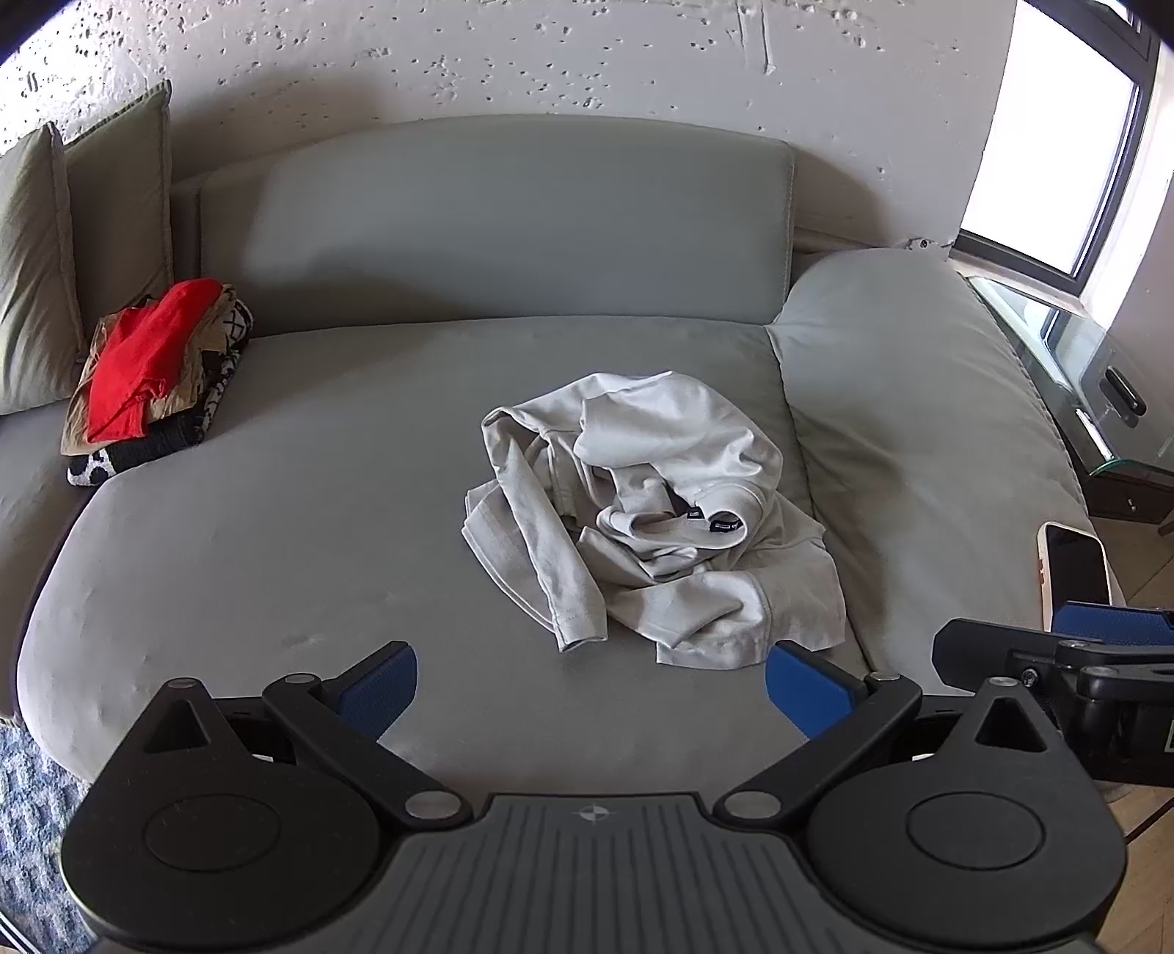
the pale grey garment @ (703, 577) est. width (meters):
0.196
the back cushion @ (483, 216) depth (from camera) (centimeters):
59.0
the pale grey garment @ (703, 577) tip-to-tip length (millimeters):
283
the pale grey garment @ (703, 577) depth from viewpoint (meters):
0.387
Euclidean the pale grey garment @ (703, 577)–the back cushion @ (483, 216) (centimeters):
49.8
